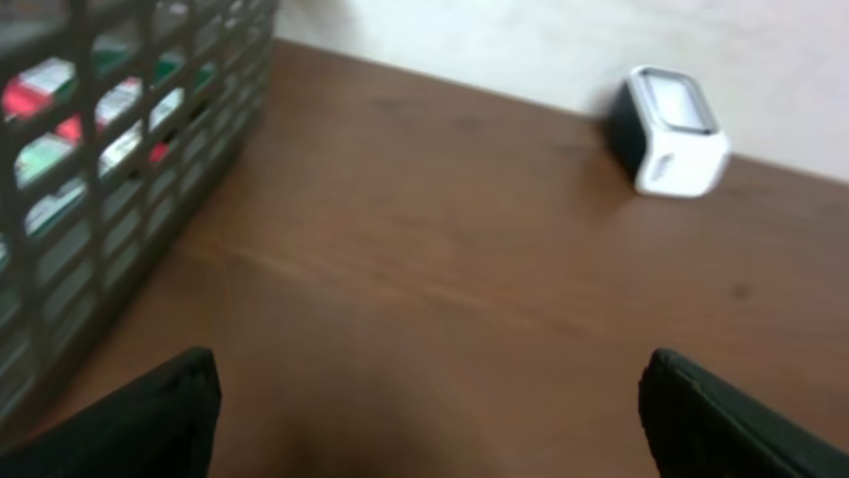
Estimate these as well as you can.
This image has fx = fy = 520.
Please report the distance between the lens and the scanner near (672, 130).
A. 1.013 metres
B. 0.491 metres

B. 0.491 metres

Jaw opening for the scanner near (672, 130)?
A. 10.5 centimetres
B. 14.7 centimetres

A. 10.5 centimetres

